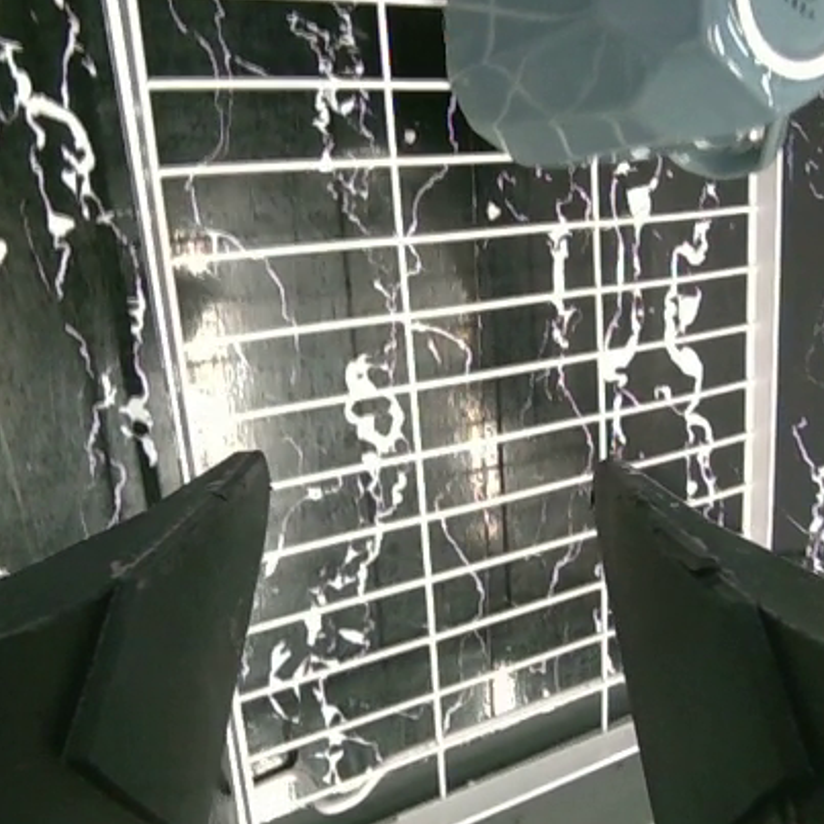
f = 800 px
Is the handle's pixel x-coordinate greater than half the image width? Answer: yes
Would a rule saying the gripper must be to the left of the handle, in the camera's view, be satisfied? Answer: yes
